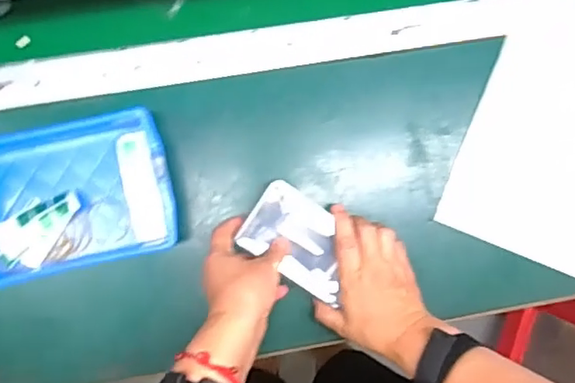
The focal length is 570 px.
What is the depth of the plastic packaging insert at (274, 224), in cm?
57.5
